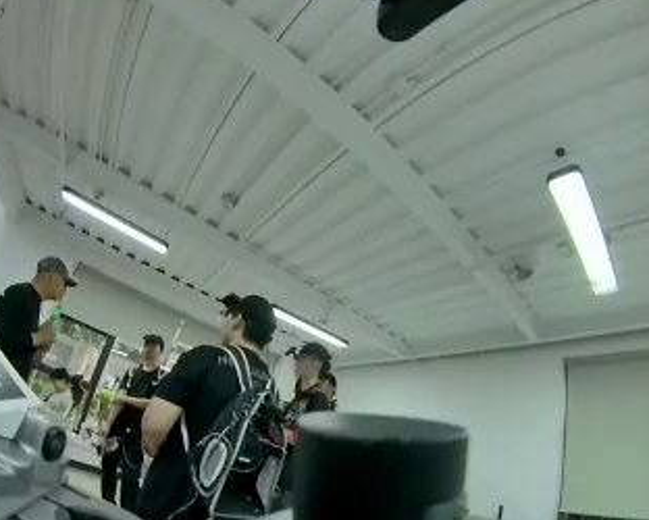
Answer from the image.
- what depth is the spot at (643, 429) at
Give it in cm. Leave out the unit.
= 165.1
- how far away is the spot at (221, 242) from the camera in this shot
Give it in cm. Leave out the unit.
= 319.4
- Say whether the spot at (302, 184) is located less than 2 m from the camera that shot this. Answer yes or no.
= no
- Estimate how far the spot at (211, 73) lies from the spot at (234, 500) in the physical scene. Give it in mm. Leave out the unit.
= 2200
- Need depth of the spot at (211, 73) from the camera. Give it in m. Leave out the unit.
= 1.865
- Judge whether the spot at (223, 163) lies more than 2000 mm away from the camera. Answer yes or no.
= yes
